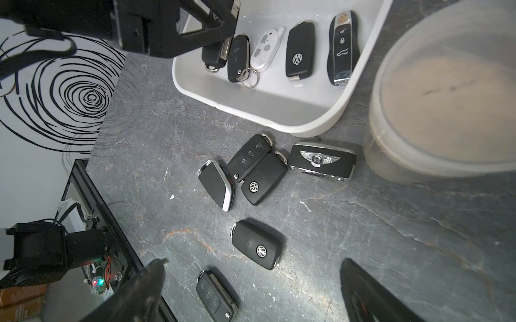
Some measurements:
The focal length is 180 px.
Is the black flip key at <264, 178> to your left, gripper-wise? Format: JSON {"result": false}
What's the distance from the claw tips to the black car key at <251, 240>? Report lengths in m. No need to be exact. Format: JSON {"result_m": 0.13}
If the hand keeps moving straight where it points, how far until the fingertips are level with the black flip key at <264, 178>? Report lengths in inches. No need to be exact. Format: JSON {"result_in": 5}
